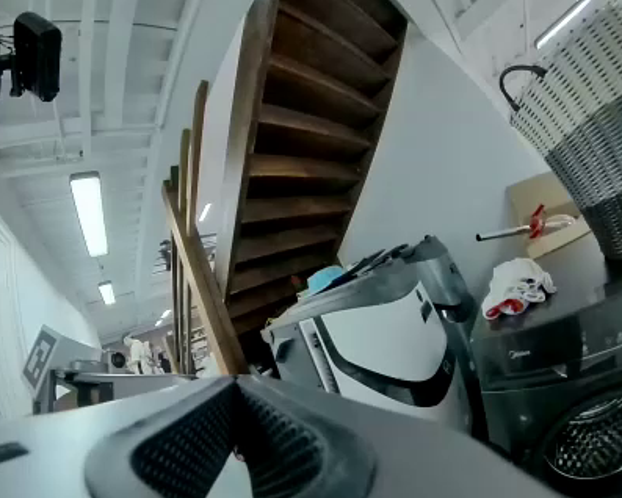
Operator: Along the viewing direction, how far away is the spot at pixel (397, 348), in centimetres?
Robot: Approximately 75.0 centimetres.
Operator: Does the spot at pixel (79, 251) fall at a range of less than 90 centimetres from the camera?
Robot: no
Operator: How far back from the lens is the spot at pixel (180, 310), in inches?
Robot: About 76.4 inches.
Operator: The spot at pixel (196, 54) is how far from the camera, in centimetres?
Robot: I'd estimate 87.9 centimetres.
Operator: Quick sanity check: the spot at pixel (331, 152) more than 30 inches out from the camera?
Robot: yes
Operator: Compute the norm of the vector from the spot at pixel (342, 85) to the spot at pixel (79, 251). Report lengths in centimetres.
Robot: That's roughly 306.8 centimetres.
